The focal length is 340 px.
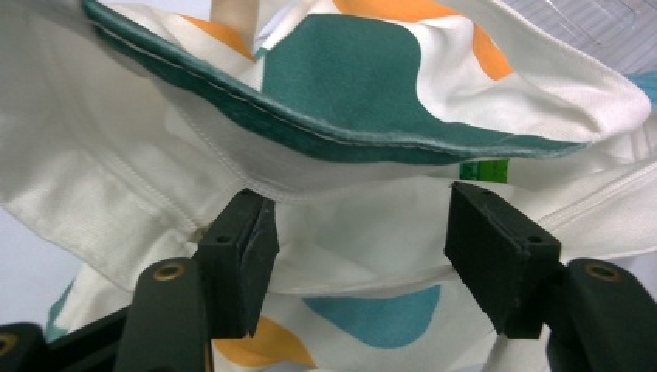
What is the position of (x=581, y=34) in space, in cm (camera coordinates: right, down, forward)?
(23.5, -14.0, 30.9)

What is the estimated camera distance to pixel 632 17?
1.079 feet

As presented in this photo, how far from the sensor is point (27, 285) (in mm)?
169

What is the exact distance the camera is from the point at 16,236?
0.18 m

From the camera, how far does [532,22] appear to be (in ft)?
1.00

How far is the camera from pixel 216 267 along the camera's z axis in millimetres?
76

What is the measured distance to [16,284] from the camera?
0.554 ft

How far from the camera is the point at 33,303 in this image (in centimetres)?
16.7

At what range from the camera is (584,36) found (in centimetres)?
30.9

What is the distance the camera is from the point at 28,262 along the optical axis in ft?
0.57
